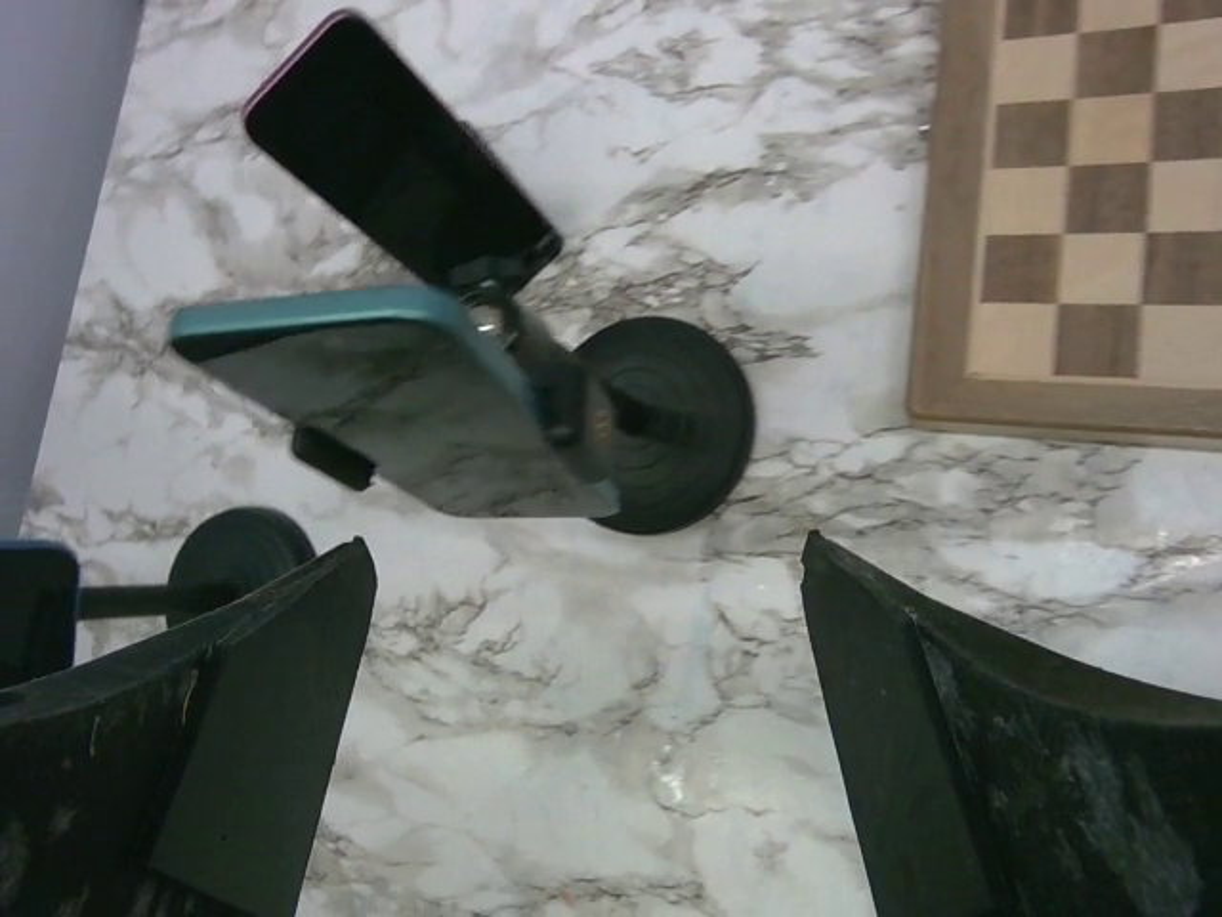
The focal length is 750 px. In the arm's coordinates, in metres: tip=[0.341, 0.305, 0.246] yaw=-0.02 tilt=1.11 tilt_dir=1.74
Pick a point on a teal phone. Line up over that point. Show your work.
Teal phone: at (373, 383)
Where the gripper would land: (774, 593)
Gap right in the image ≈ -0.052 m
Gap up in the image ≈ 0.042 m
Image right, in the arm's axes = (cos(yaw), sin(yaw)) = (cos(-0.02), sin(-0.02)) = (1.000, -0.020)
Image up, in the arm's axes = (-sin(yaw), cos(yaw)) = (0.020, 1.000)
Move = gap right · image right + gap up · image up = -0.052 · (1.000, -0.020) + 0.042 · (0.020, 1.000) = (-0.051, 0.043) m
Goal = tip + move = (0.341, 0.305) + (-0.051, 0.043) = (0.290, 0.348) m
Distance to move = √((-0.051)² + 0.043²) = 0.067 m
Already lined up (within 0.02 m)? 0.067 ≥ 0.02, so no
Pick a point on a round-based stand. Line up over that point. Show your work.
Round-based stand: at (669, 426)
Where the gripper would land: (774, 593)
Gap right in the image ≈ -0.045 m
Gap up in the image ≈ 0.082 m
Image right, in the arm's axes = (cos(yaw), sin(yaw)) = (cos(-0.02), sin(-0.02)) = (1.000, -0.020)
Image up, in the arm's axes = (-sin(yaw), cos(yaw)) = (0.020, 1.000)
Move = gap right · image right + gap up · image up = -0.045 · (1.000, -0.020) + 0.082 · (0.020, 1.000) = (-0.043, 0.083) m
Goal = tip + move = (0.341, 0.305) + (-0.043, 0.083) = (0.298, 0.388) m
Distance to move = √((-0.043)² + 0.083²) = 0.093 m
Already lined up (within 0.02 m)? 0.093 ≥ 0.02, so no
